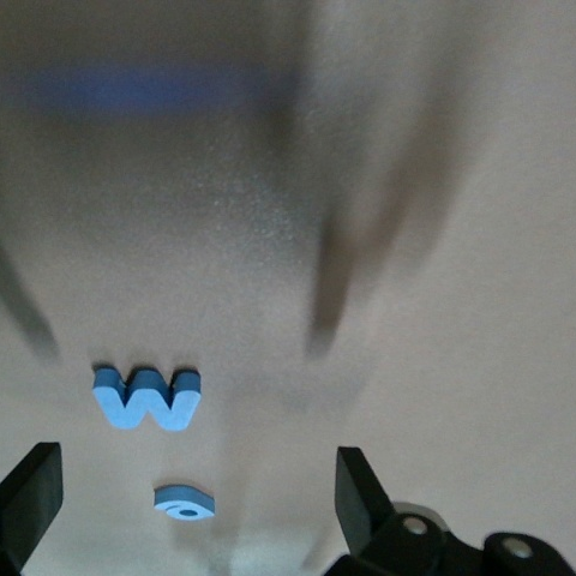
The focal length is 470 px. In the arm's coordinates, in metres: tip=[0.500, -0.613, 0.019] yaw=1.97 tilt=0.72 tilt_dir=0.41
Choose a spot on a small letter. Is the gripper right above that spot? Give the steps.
Small letter: at (184, 504)
Going straight down, the gripper lands at: (201, 399)
Gap right in the picture: about -0.015 m
Gap up in the picture: about -0.098 m
Picture right, in the arm's axes = (cos(yaw), sin(yaw)) = (cos(1.97), sin(1.97)) = (-0.389, 0.921)
Picture up, in the arm's axes = (-sin(yaw), cos(yaw)) = (-0.921, -0.389)
Move = gap right * picture right + gap up * picture up = -0.015 * (-0.389, 0.921) + (-0.098) * (-0.921, -0.389) = (0.096, 0.024) m
New position = tip + move = (0.500, -0.613) + (0.096, 0.024) = (0.596, -0.589) m
Length of the move = sqrt(0.096^2 + 0.024^2) = 0.099 m
Lined up (within 0.02 m)? 0.099 >= 0.02, so no
